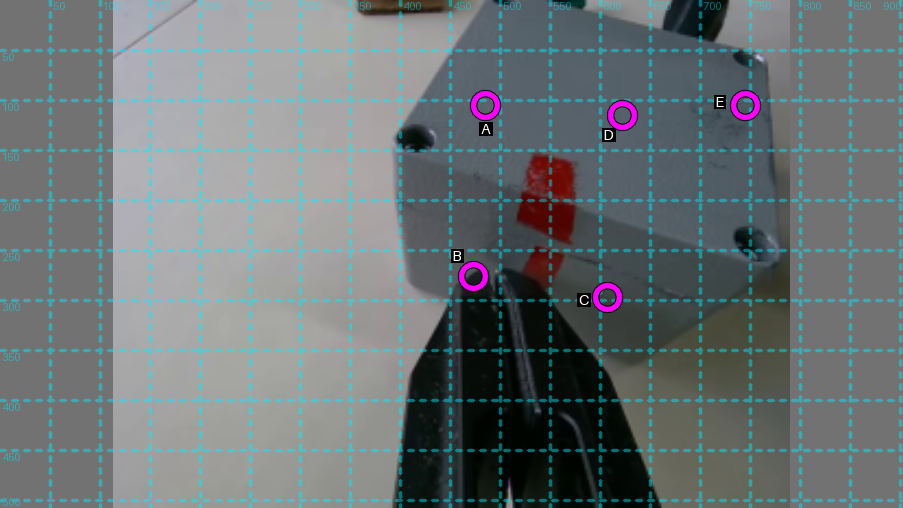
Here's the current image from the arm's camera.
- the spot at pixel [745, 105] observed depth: 9.6 cm.
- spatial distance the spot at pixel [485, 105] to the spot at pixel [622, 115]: 3.1 cm.
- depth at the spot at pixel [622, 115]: 9.2 cm.
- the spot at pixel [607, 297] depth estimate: 9.3 cm.
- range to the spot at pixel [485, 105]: 9.0 cm.
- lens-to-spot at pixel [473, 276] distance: 9.6 cm.
